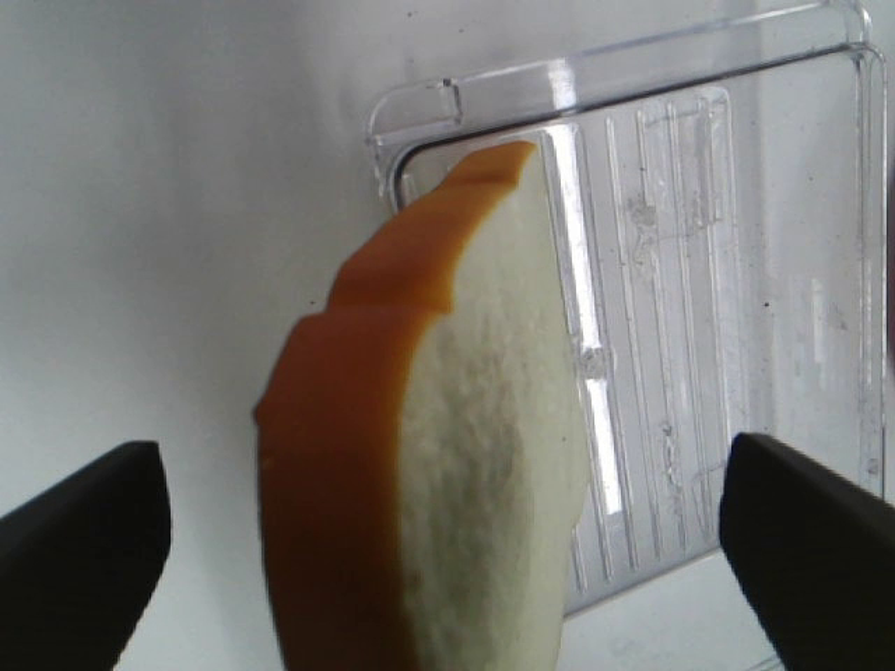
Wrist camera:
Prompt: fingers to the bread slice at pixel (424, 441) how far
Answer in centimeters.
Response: 3cm in a straight line.

